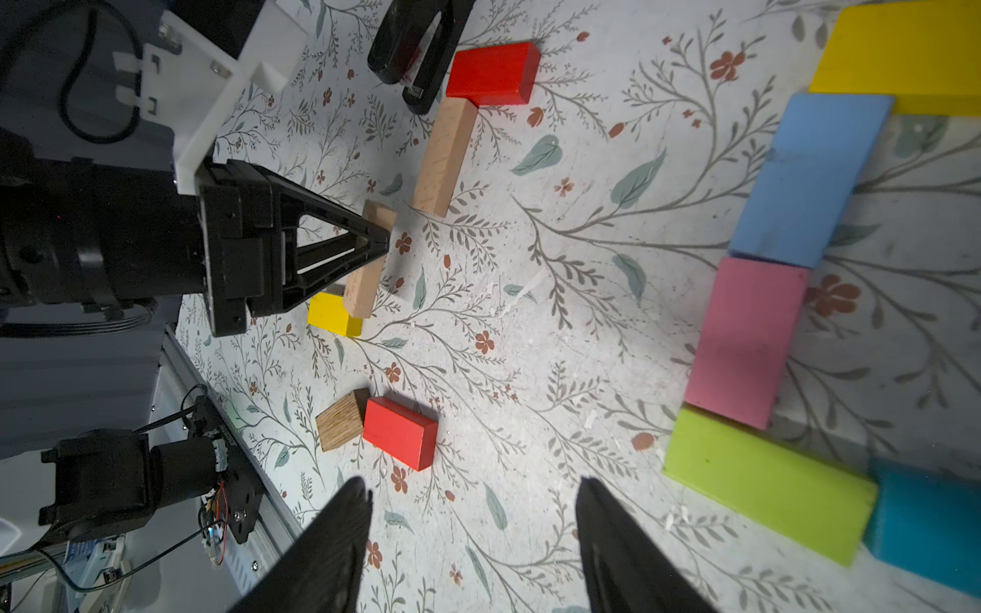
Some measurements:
How far from the tips of my gripper is the pink block at [749, 340]? (Unit: inches)
4.9
distance from fingertips to the blue block at [806, 180]? (Unit: inches)
6.4
Say how far the tool tip is from the lime green block at [765, 489]. (Unit: inches)
4.7
